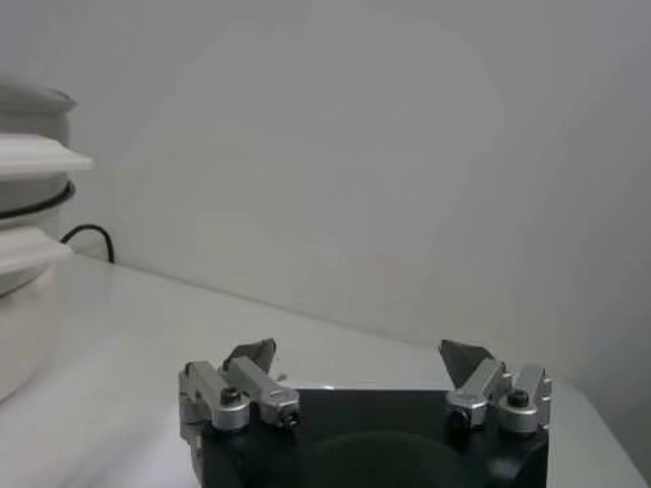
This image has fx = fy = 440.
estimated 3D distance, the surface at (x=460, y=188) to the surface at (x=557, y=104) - 13 centimeters
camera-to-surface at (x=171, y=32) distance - 53 centimeters
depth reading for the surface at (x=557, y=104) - 45 centimeters
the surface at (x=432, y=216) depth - 51 centimeters
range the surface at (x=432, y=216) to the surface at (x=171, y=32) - 38 centimeters
